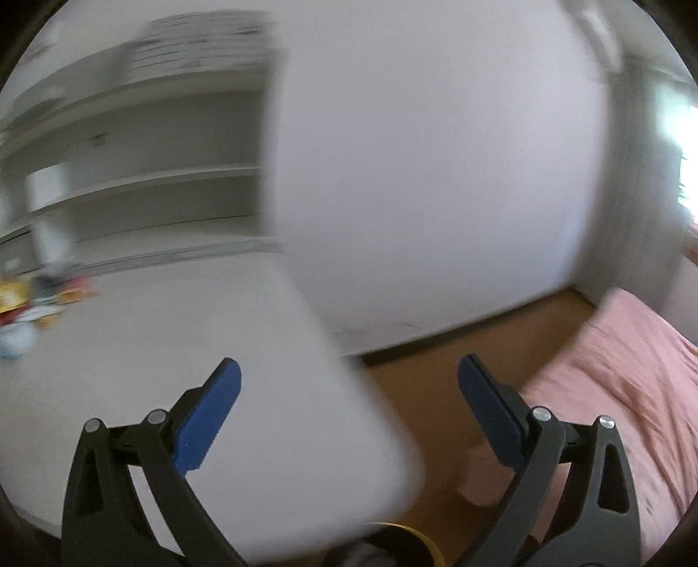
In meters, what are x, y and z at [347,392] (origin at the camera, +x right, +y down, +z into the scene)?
(-0.003, 0.084, 0.206)

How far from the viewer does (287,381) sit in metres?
0.21

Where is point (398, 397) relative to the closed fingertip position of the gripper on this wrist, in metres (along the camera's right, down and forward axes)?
(0.179, 0.384, 0.831)

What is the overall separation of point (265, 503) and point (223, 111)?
0.61 m

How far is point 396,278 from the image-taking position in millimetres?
920

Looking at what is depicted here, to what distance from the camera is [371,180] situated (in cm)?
68.0

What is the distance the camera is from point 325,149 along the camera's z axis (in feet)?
1.90

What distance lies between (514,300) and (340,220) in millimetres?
1318

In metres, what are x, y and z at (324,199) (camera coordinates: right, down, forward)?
(-0.070, -0.229, 0.659)

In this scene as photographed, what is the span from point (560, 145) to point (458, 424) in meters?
1.44

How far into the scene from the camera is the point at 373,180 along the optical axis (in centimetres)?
68.2

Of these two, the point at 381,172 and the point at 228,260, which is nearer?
the point at 228,260

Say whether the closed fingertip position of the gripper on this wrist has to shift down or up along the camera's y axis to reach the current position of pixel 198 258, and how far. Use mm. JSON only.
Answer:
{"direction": "up", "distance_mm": 83}

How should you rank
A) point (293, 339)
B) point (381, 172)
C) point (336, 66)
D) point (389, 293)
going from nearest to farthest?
point (293, 339), point (336, 66), point (381, 172), point (389, 293)

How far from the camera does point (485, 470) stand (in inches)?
16.38

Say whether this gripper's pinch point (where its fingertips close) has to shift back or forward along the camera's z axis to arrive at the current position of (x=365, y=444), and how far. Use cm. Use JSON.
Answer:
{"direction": "forward", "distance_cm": 3.8}

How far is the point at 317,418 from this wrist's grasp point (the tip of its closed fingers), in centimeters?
8.4

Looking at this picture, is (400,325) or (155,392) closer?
(155,392)

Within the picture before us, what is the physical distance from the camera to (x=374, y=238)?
2.585ft

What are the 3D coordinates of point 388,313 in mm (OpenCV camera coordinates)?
(138, 92, 1003)

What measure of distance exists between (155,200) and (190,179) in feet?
0.60

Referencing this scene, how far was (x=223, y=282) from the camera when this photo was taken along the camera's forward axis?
1.045 feet

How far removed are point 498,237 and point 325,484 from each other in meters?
1.19

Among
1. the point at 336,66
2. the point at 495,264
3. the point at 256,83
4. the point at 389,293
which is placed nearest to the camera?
the point at 256,83

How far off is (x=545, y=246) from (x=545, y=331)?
57.7 cm

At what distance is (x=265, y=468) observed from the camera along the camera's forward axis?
0.455ft

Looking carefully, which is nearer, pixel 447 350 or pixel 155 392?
pixel 155 392
